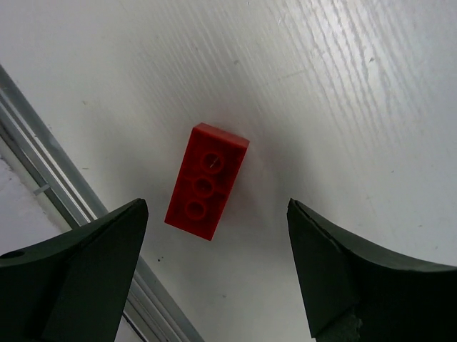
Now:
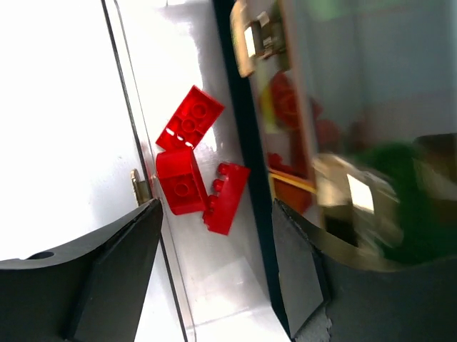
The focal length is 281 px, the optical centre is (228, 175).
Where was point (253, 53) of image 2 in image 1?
out of view
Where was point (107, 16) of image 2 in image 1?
out of view
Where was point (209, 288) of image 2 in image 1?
out of view
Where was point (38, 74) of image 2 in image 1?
out of view
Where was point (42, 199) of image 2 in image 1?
out of view
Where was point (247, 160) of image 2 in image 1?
out of view
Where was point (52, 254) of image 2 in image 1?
on the gripper
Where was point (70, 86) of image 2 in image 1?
out of view
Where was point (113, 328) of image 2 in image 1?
on the gripper
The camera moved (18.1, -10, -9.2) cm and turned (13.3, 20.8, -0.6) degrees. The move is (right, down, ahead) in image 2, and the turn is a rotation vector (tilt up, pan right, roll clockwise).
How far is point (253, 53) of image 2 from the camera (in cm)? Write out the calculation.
Match in image 1: out of view, so can't triangulate
Estimated depth ≈ 15.1 cm
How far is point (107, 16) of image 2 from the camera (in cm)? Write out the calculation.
Match in image 1: out of view, so can't triangulate
Estimated depth ≈ 24.7 cm
